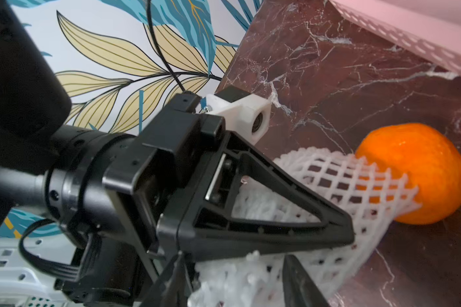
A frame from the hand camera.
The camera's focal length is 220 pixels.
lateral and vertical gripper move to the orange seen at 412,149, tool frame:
Right 4.4 inches / up 0.8 inches
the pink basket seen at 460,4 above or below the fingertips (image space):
Above
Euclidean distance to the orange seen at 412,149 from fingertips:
5.1 inches
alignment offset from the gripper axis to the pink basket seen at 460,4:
Right 7.5 inches / up 3.9 inches
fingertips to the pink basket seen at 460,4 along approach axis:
6.0 inches
